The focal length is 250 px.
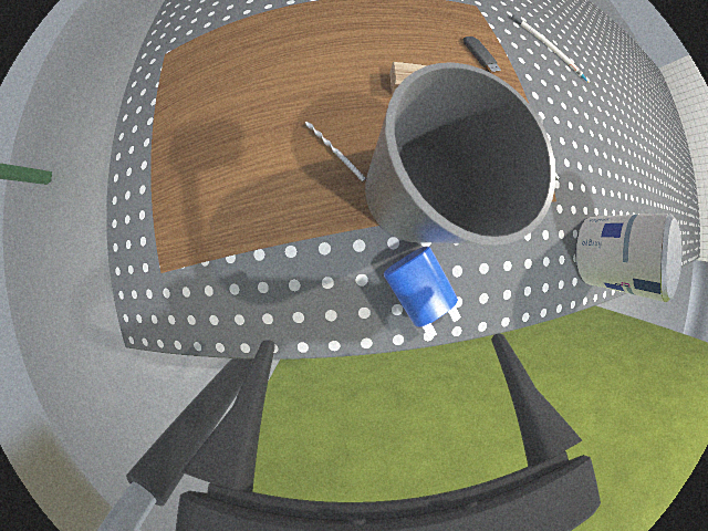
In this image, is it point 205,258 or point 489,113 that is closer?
point 489,113

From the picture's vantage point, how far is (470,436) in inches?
14.19

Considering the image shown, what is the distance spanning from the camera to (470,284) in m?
0.181

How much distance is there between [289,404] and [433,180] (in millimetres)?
589

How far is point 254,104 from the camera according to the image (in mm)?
161

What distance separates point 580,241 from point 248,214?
30.4 centimetres

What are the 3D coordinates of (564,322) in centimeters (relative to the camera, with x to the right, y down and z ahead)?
(88.6, 24.0, 75.2)

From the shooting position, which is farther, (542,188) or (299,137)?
(299,137)

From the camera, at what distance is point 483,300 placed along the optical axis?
0.599 ft

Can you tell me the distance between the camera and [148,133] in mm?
159

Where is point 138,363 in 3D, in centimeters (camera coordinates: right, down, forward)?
(-105.9, 48.2, 81.9)

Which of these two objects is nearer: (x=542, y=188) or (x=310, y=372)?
(x=542, y=188)

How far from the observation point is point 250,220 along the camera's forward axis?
17.1 cm

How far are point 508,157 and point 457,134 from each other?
0.127 feet

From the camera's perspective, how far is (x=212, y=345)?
18.1 cm

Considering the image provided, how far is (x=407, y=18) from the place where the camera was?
154 mm

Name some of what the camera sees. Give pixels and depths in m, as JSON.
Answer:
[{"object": "plug", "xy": [423, 289], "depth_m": 0.156}, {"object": "can", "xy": [615, 253], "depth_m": 0.126}, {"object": "mug", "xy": [460, 160], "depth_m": 0.152}]

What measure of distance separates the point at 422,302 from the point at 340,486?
36.5 centimetres
